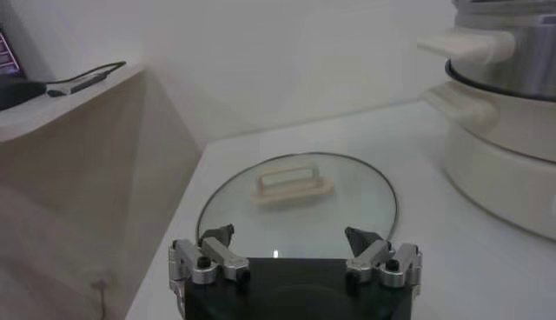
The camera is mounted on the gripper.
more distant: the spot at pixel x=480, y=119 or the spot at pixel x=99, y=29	The spot at pixel x=99, y=29
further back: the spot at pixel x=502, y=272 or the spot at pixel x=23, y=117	The spot at pixel x=23, y=117
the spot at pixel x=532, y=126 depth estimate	24.0 centimeters
